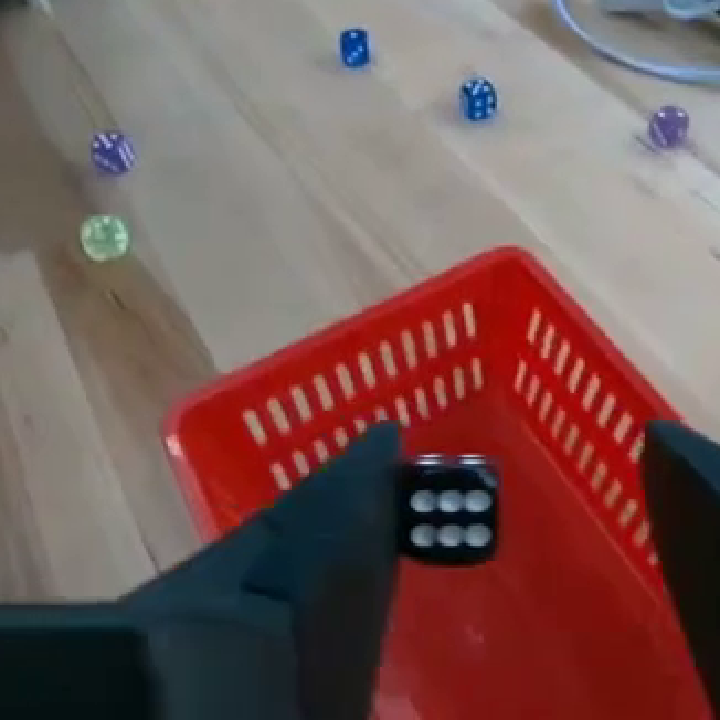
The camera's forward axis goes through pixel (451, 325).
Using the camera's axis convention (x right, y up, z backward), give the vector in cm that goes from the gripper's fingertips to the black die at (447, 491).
[-1.3, -0.4, 1.3]
